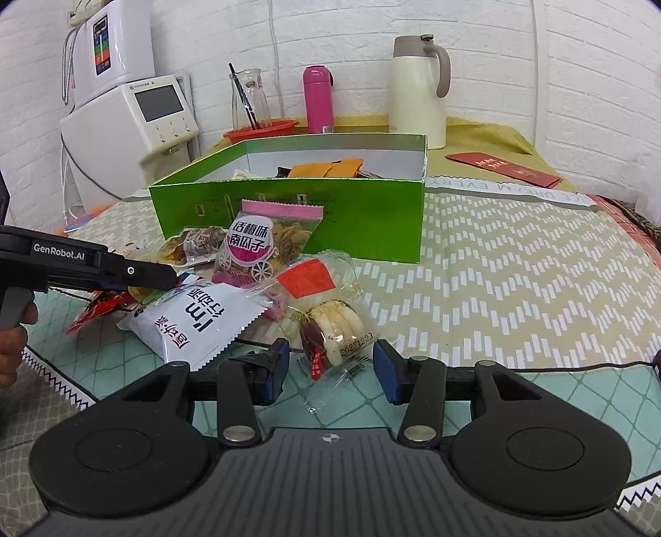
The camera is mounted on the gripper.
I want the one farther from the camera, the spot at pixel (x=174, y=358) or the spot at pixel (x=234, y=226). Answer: The spot at pixel (x=234, y=226)
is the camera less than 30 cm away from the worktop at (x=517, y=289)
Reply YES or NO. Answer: YES
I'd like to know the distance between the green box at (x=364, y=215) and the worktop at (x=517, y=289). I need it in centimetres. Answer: 13.1 cm
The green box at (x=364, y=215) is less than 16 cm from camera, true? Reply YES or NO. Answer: NO
